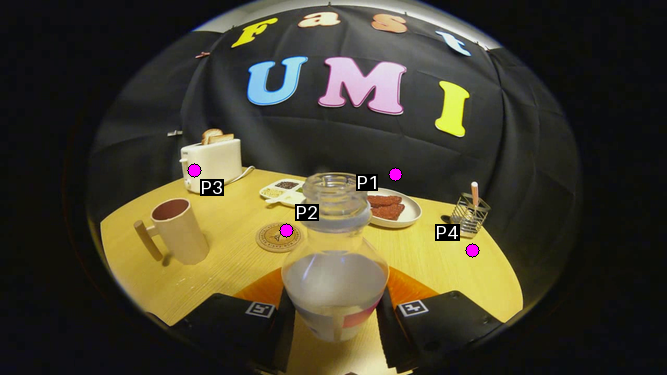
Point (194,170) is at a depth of 377 millimetres.
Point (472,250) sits 275 millimetres from the camera.
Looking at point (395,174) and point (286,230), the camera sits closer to point (286,230).
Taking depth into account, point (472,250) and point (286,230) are 411 millimetres apart.
